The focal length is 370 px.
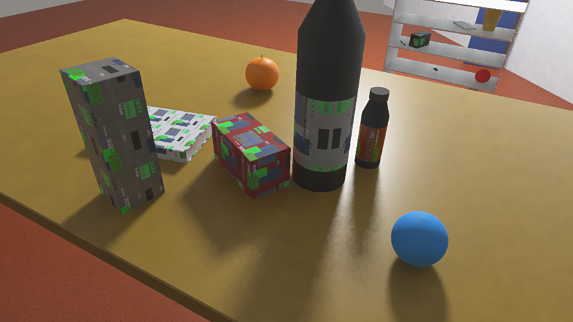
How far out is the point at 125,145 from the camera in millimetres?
487

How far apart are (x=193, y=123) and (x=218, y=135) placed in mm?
121

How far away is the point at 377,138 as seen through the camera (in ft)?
1.963

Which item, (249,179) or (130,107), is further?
(249,179)

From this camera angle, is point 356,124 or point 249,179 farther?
point 356,124

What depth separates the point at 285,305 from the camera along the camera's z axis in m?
0.418

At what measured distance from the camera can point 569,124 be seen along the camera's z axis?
0.781m

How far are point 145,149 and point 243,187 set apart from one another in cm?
15.3

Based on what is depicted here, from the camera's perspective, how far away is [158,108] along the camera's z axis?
74.2 centimetres

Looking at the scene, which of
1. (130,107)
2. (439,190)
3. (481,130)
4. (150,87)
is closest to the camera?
(130,107)

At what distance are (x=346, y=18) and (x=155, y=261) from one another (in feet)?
1.234

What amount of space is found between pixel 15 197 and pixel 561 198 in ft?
2.722

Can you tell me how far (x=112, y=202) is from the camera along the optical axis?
53.9 cm

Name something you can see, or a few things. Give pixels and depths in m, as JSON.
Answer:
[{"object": "bottle", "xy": [373, 129], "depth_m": 0.589}, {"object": "box", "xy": [251, 154], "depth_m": 0.535}, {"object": "ball", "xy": [419, 239], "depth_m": 0.429}]

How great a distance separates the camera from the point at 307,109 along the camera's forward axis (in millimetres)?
508

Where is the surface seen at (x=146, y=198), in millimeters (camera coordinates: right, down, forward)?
(-205, 55, 549)

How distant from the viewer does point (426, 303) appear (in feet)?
1.389

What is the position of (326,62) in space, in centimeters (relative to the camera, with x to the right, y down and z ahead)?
(4.9, -12.1, 46.1)
